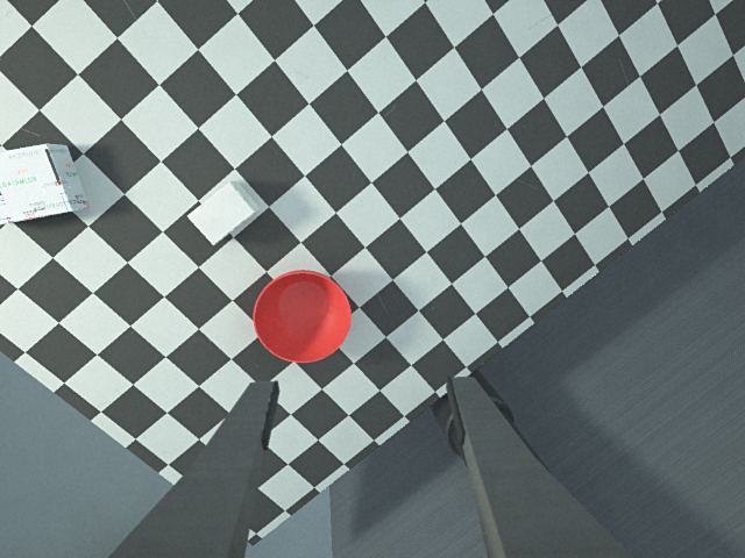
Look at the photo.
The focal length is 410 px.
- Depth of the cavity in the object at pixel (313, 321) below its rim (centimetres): 4.2
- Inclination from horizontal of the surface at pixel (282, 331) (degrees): 52
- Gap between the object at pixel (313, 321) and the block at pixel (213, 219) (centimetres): 6.1
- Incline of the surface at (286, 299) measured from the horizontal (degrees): 1
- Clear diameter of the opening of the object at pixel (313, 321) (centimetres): 9.6
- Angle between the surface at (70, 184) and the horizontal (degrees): 90
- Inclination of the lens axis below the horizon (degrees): 73
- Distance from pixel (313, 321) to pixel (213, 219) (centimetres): 15.4
